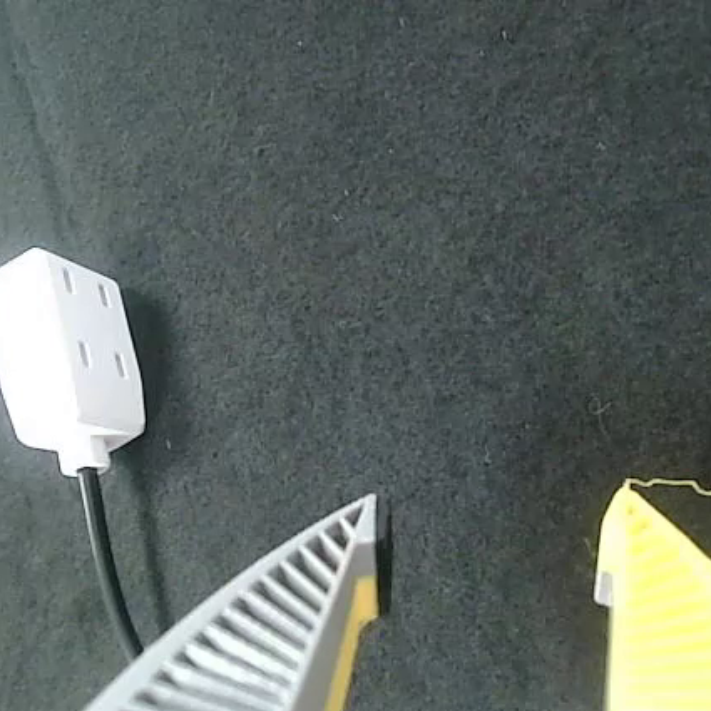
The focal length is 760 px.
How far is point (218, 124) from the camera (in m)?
0.221
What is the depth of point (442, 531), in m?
0.165
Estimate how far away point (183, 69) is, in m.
0.232
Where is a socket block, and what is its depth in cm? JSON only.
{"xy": [64, 355], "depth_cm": 18.8}
